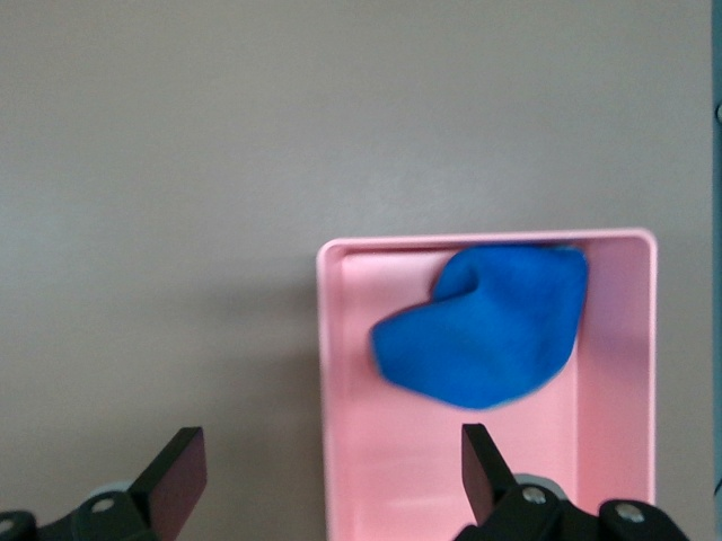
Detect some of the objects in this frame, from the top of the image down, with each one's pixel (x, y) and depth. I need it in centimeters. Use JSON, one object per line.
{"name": "blue cloth", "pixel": [500, 321], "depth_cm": 34.9}
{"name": "pink plastic bin", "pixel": [393, 470], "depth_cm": 42.3}

